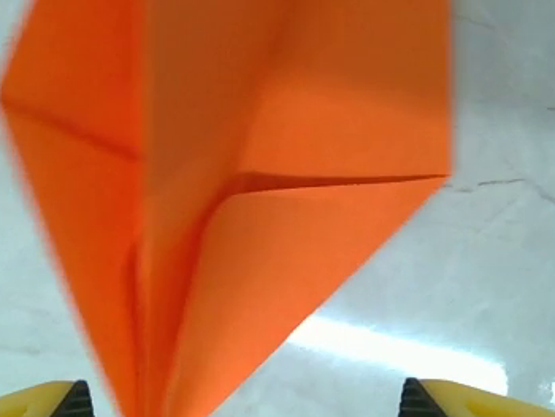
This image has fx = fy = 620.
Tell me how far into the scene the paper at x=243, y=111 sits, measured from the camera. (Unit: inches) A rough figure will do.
6 in
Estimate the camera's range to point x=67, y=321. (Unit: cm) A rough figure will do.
20 cm
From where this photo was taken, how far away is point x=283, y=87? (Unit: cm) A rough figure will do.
16 cm
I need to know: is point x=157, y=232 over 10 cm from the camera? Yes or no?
yes
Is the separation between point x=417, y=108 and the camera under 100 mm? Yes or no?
no
